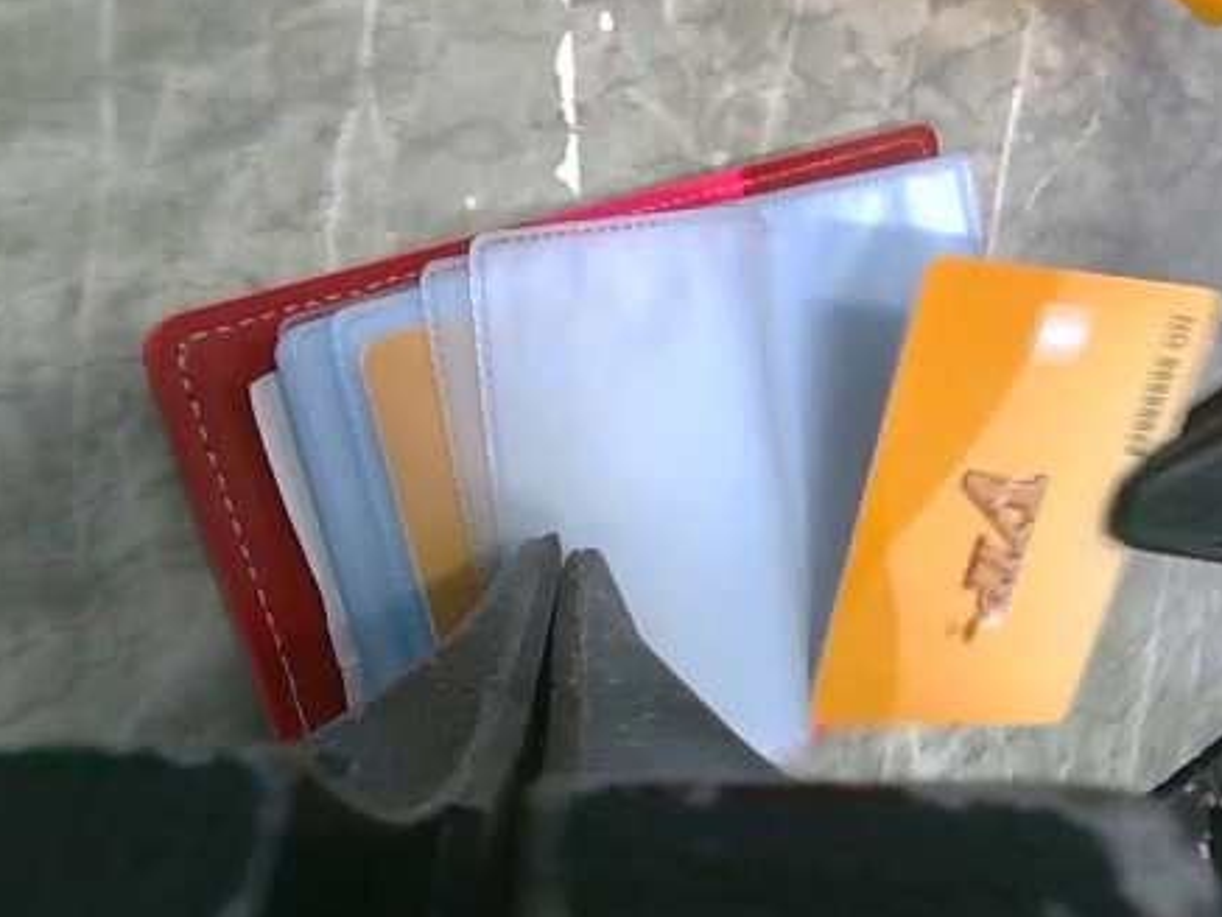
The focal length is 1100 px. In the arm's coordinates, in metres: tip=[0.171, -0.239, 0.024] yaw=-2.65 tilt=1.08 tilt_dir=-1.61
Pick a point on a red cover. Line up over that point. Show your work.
Red cover: pixel (222, 465)
Going straight down, the gripper lands at: (497, 559)
Offset right in the picture ≈ -0.042 m
Offset up in the picture ≈ 0.015 m
Picture right, in the arm's axes = (cos(yaw), sin(yaw)) = (cos(-2.65), sin(-2.65)) = (-0.882, -0.472)
Picture up, in the arm's axes = (-sin(yaw), cos(yaw)) = (0.472, -0.882)
Move = offset right × picture right + offset up × picture up = -0.042 × (-0.882, -0.472) + 0.015 × (0.472, -0.882) = (0.044, 0.007) m
Target = tip + move = (0.171, -0.239) + (0.044, 0.007) = (0.215, -0.232) m
Distance to move = √(0.044² + 0.007²) = 0.045 m
Lined up before moving (within 0.02 m)? 0.045 ≥ 0.02, so no
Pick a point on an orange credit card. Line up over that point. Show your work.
Orange credit card: pixel (1008, 496)
Going straight down, the gripper lands at: (497, 559)
Offset right in the picture ≈ 0.076 m
Offset up in the picture ≈ 0.009 m
Picture right, in the arm's axes = (cos(yaw), sin(yaw)) = (cos(-2.65), sin(-2.65)) = (-0.882, -0.472)
Picture up, in the arm's axes = (-sin(yaw), cos(yaw)) = (0.472, -0.882)
Move = offset right × picture right + offset up × picture up = 0.076 × (-0.882, -0.472) + 0.009 × (0.472, -0.882) = (-0.063, -0.044) m
Target = tip + move = (0.171, -0.239) + (-0.063, -0.044) = (0.108, -0.283) m
Distance to move = √((-0.063)² + (-0.044)²) = 0.077 m
Lined up before moving (within 0.02 m)? 0.077 ≥ 0.02, so no
